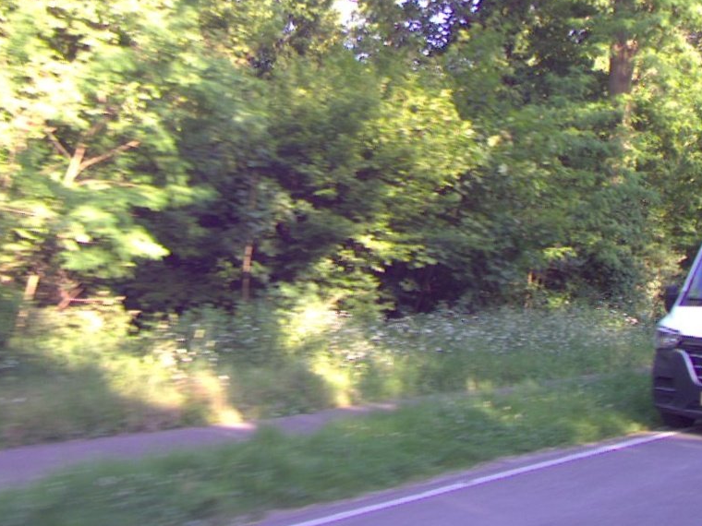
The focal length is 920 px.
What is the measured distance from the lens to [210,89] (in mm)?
11776

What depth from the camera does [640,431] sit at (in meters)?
10.4

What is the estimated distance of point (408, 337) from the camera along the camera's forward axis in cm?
1585

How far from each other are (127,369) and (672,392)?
5.94m

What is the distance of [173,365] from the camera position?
12.1 m

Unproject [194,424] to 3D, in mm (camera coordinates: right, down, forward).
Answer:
(-1780, 1784, 10356)

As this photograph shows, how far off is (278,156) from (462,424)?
7.23 meters

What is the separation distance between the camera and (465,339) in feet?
52.5

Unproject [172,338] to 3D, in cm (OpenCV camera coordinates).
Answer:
(-242, 99, 1225)

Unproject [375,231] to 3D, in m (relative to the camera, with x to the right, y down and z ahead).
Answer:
(0.36, -0.52, 16.02)

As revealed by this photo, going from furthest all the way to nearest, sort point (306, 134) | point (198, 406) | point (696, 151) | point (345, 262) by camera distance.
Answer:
1. point (696, 151)
2. point (345, 262)
3. point (306, 134)
4. point (198, 406)

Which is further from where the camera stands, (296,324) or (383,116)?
(383,116)

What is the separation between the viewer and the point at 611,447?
9.26 meters

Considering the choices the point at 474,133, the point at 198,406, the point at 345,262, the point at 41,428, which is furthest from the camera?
the point at 474,133

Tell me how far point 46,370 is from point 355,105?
7895mm

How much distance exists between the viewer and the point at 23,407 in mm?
9051

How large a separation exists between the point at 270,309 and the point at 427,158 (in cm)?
384

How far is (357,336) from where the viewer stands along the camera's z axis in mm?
14402

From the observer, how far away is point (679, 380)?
10787mm

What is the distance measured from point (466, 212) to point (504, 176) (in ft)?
3.33

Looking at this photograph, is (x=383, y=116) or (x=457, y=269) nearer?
(x=383, y=116)

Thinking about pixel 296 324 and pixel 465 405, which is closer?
pixel 465 405

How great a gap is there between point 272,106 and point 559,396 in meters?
7.04
